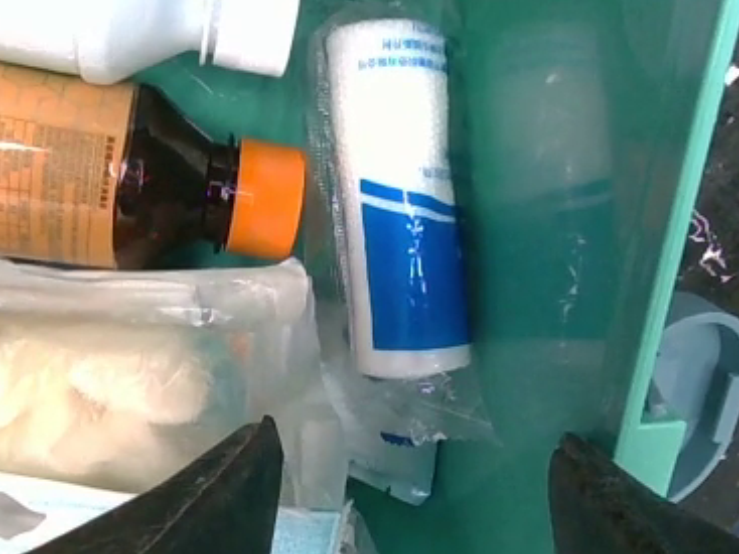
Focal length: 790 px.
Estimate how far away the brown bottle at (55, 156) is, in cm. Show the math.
Real size ≈ 3.9 cm
Endpoints: (37, 258), (70, 78)
Apparent size = √((70 - 37)² + (258 - 78)²) = 183 px
Distance = focal length · real size / apparent size = 790 · 3.9 / 183 = 16.8 cm
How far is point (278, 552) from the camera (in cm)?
17.0
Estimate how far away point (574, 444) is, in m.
0.134
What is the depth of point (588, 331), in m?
0.136
